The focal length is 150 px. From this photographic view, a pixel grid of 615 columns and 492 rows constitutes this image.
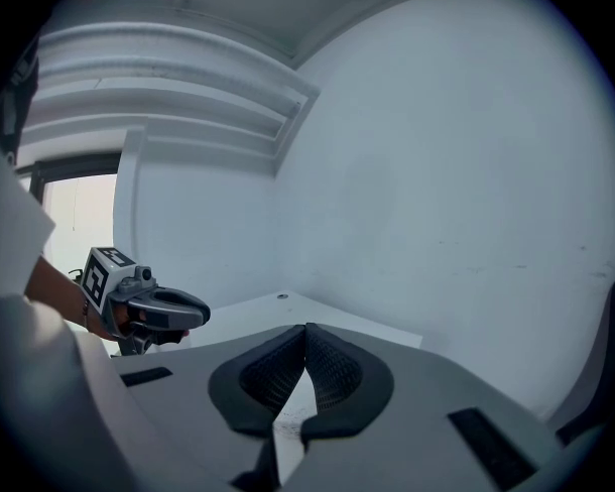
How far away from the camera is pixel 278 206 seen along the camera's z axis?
3.491 ft

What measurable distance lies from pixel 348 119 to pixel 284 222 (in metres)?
0.709

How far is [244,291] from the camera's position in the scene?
966mm

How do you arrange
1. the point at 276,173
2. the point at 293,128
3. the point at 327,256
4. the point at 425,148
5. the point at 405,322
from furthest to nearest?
the point at 276,173
the point at 293,128
the point at 327,256
the point at 405,322
the point at 425,148

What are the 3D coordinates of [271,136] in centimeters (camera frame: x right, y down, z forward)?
(-28.8, -87.7, 106.0)

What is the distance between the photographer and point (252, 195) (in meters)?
1.000

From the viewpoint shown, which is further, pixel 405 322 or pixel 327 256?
pixel 327 256

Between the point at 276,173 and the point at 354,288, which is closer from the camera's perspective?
the point at 354,288

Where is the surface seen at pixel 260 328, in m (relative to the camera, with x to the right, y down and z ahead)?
(-0.186, 0.324, 0.544)

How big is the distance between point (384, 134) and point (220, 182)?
3.071ft

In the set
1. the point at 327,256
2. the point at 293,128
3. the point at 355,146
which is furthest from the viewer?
the point at 293,128

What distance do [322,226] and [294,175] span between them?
1.301ft

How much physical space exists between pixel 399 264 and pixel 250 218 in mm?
912

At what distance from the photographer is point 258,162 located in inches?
40.00

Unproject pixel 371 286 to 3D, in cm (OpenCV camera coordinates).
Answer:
(27.3, 17.4, 60.7)

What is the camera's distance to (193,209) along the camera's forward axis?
763 millimetres

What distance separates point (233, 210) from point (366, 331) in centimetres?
98.0

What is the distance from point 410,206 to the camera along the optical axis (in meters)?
0.471

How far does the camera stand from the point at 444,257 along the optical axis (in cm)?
40.0

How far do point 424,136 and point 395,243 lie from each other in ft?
1.348

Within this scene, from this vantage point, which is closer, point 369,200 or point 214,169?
point 369,200

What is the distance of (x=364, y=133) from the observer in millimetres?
559

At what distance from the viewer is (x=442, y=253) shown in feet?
1.325
